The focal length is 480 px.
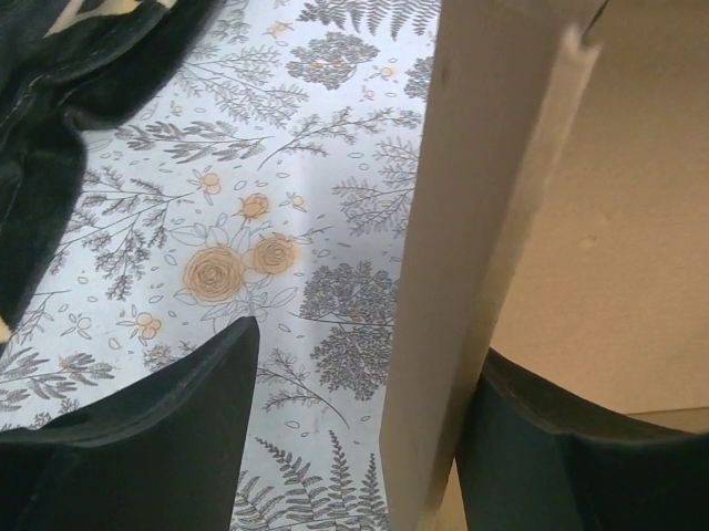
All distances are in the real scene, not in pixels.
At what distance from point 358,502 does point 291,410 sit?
65mm

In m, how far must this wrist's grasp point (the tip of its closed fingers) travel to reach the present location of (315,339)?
0.158

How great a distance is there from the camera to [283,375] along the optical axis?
0.964ft

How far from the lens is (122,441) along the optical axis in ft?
0.212

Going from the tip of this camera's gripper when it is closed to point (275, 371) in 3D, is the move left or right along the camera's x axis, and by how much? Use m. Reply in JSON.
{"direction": "left", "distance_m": 0.048}

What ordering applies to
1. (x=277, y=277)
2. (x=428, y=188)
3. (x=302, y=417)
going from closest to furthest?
(x=428, y=188) → (x=302, y=417) → (x=277, y=277)

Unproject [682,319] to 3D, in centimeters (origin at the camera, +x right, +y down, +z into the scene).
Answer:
(13.7, 2.2, 19.5)

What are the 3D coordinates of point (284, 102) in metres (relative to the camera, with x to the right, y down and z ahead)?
(-0.054, -0.125, 0.367)

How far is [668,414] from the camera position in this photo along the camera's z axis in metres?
0.230

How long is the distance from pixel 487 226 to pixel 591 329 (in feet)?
0.422

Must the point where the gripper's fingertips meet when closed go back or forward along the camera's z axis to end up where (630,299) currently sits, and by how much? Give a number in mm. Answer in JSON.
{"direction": "forward", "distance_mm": 37}

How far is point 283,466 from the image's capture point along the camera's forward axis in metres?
0.275

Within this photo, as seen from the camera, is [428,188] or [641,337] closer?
[428,188]

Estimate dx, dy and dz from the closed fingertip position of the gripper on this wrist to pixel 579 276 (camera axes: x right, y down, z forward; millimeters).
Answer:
(86, -16, 28)

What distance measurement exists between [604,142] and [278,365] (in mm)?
218

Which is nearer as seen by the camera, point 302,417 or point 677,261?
point 677,261

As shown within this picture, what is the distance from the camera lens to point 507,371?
0.335ft

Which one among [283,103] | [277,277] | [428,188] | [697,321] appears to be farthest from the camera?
[283,103]

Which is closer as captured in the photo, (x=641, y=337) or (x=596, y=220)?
(x=596, y=220)

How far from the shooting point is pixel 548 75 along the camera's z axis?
7.1cm

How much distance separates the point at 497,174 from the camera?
8.7 centimetres

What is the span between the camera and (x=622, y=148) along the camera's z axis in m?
0.151

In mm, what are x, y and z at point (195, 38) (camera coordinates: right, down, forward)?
(-125, -179, 375)

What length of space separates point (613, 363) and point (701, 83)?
0.386 feet

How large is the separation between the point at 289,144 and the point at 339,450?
0.216m

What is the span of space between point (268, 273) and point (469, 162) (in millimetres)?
234

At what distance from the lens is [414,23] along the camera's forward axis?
40.3 centimetres
